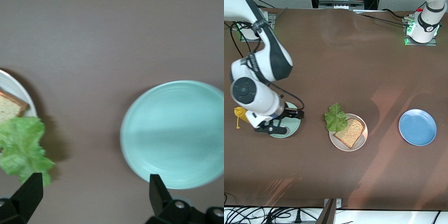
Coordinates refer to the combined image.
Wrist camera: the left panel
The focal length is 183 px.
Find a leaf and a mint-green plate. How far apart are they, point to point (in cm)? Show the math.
Leaf: at (22, 148), depth ≈ 33.8 cm
Mint-green plate: at (182, 134), depth ≈ 33.3 cm
Difference across the image ≈ 29.6 cm
Depth difference = 33.8 - 33.3 = 0.5 cm
Distance = sqrt(difference across the image^2 + depth difference^2) = sqrt(29.6^2 + 0.5^2) = 29.6 cm
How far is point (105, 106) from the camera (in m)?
0.34
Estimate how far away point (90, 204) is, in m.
0.39
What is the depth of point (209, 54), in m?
0.30
